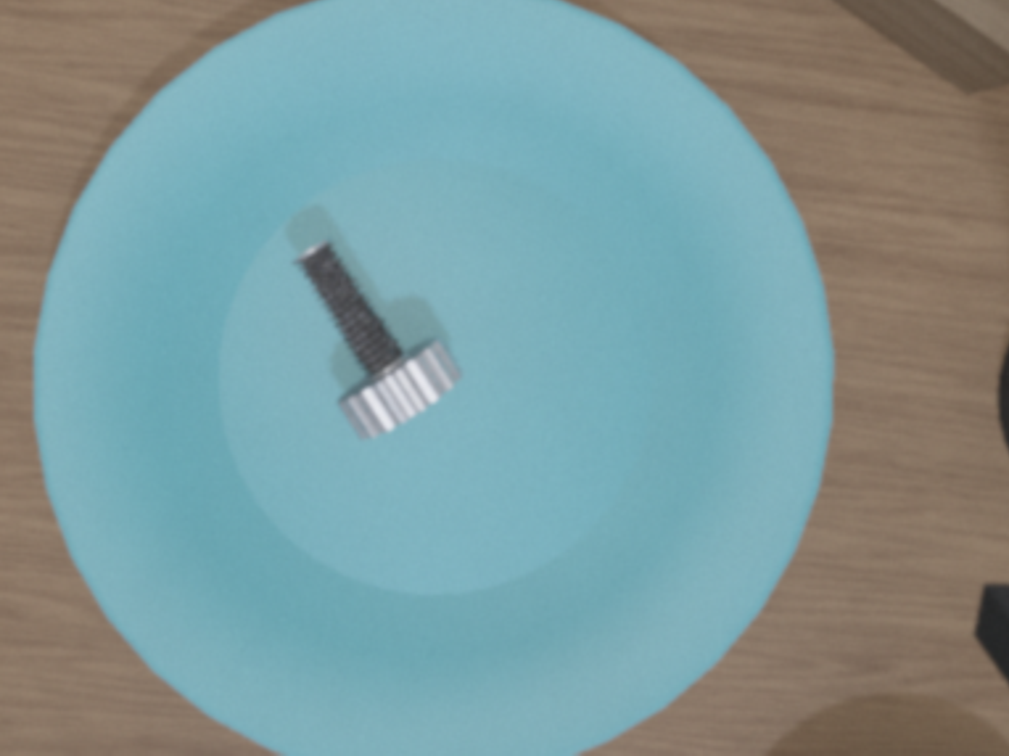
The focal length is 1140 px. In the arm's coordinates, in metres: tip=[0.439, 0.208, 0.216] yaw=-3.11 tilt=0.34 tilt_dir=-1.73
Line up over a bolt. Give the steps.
Bolt: at (376, 352)
Where the gripper would land: (330, 338)
Offset right in the picture ≈ 0.014 m
Offset up in the picture ≈ -0.002 m
Picture right, in the arm's axes = (cos(yaw), sin(yaw)) = (cos(-3.11), sin(-3.11)) = (-1.000, -0.032)
Picture up, in the arm's axes = (-sin(yaw), cos(yaw)) = (0.032, -1.000)
Move = offset right × picture right + offset up × picture up = 0.014 × (-1.000, -0.032) + (-0.002) × (0.032, -1.000) = (-0.014, 0.002) m
New position = tip + move = (0.439, 0.208) + (-0.014, 0.002) = (0.425, 0.210) m
Distance to move = √((-0.014)² + 0.002²) = 0.014 m
Lined up before the move (within 0.02 m)? 0.014 < 0.02, so yes
